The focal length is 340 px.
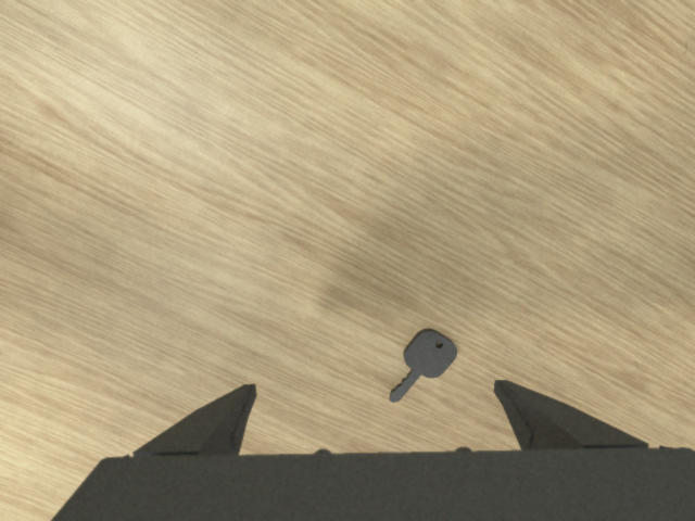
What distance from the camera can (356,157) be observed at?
158 millimetres

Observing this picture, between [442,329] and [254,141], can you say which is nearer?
[254,141]

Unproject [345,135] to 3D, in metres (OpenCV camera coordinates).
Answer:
(-0.001, -0.057, 0.155)

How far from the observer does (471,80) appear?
0.15 m

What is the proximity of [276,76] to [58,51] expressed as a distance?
0.10 metres

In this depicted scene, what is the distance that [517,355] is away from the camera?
18.4 centimetres

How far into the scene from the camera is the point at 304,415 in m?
0.20

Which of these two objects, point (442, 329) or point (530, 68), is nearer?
point (530, 68)

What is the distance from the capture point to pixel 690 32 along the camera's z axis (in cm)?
14.2

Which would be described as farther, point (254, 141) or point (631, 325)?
point (631, 325)

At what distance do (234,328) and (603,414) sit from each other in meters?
0.21

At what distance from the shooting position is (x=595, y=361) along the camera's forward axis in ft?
0.61

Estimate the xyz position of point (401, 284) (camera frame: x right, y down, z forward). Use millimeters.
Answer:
(27, 12, 174)

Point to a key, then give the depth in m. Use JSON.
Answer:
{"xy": [425, 359], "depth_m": 0.182}

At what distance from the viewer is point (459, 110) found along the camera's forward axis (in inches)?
5.96

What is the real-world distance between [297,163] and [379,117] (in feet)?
0.14

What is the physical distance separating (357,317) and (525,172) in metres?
0.11

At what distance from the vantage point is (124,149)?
0.519 ft
